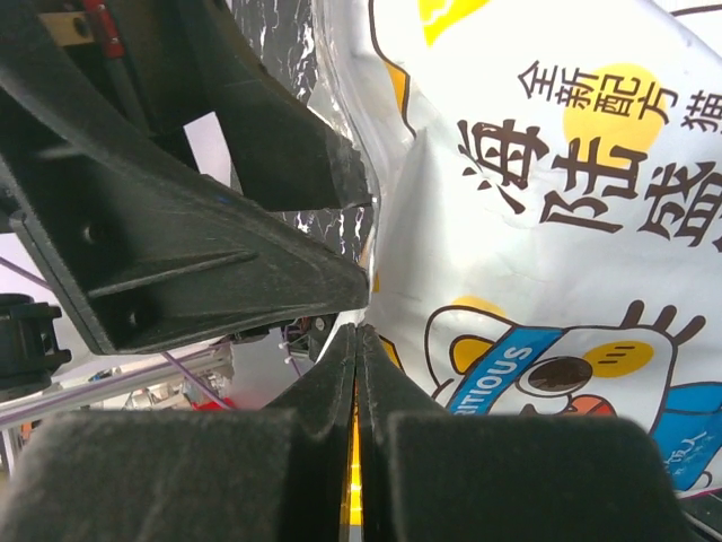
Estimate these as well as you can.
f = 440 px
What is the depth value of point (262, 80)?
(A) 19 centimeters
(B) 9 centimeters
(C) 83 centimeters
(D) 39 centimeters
(A) 19 centimeters
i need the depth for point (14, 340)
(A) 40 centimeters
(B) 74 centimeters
(A) 40 centimeters
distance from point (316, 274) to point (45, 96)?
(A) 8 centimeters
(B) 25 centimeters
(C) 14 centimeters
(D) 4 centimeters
(A) 8 centimeters
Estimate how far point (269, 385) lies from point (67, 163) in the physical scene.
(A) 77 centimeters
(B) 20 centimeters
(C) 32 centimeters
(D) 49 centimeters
(A) 77 centimeters
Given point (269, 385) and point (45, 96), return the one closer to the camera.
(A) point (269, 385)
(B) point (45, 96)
(B) point (45, 96)
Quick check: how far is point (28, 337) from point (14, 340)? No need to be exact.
1 centimeter
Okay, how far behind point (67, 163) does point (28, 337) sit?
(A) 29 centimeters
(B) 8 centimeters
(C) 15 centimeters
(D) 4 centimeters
(A) 29 centimeters
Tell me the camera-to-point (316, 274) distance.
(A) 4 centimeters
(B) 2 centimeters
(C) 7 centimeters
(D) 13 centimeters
(D) 13 centimeters
